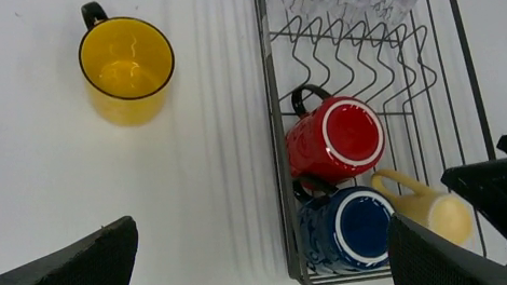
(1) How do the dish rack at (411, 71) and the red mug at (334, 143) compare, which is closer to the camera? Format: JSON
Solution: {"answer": "red mug"}
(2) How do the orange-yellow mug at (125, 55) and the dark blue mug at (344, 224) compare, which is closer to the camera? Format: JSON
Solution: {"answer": "dark blue mug"}
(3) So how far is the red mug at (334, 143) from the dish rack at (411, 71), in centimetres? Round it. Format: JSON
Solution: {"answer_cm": 27}
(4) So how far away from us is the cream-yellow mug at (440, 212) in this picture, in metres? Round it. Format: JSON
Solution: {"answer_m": 0.42}
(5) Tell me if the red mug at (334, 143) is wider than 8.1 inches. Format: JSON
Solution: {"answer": false}
